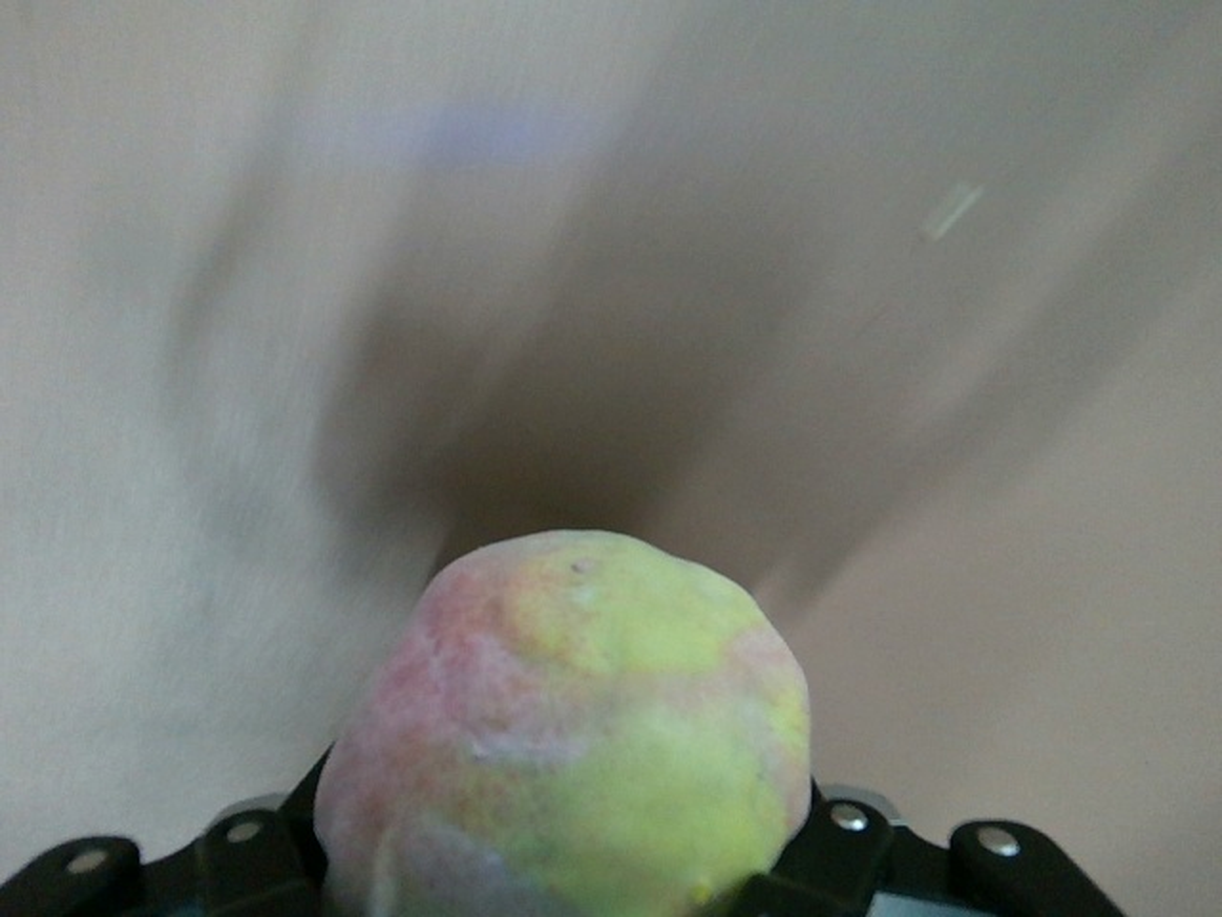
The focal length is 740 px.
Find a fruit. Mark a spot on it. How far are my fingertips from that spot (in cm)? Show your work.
Where the fingertips would meet: at (566, 730), depth ≈ 16.4 cm
Fruit: at (575, 740), depth ≈ 9.1 cm
Ahead = object depth - fingertip depth = 9.1 - 16.4 = -7.3 cm
Right of the fingertips ≈ 0.6 cm
Down from the fingertips ≈ -2.5 cm
Straight-line distance = sqrt(ahead^2 + right^2 + down^2) = sqrt((-7.3)^2 + 0.6^2 + (-2.5)^2) = 7.7 cm
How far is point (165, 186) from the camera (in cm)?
12.1
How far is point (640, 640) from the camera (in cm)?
10.0
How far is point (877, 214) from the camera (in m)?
0.134
